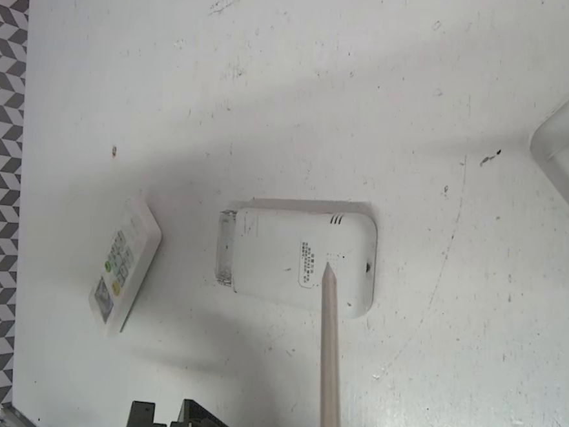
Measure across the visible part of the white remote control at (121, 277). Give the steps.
Actual size ≈ 12.3 cm
Endpoints: (103, 326), (147, 207)
Size in pixels = √((147 − 103)² + (326 − 207)²) = 127 px
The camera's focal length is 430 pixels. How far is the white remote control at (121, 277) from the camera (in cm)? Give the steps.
Depth = focal length × actual size / size in pixels = 430 × 12.3 / 127 = 41.6 cm
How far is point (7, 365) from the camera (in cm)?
71.0
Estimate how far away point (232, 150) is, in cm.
31.9
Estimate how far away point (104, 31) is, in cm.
48.1
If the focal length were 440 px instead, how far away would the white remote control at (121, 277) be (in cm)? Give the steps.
Depth = focal length × actual size / size in pixels = 440 × 12.3 / 127 = 42.6 cm
